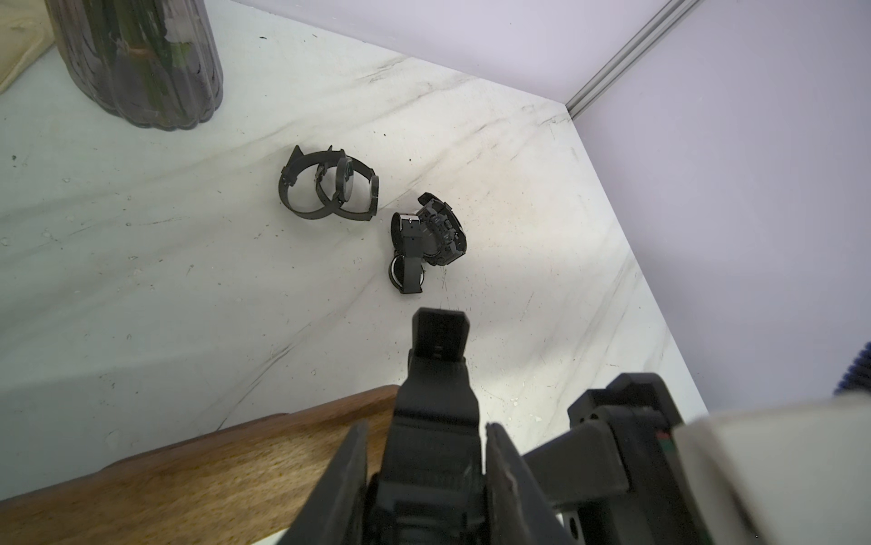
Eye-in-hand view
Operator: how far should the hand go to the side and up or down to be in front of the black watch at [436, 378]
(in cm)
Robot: 0.3 cm right, then 0.8 cm up
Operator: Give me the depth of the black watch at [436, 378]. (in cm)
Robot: 10.7 cm
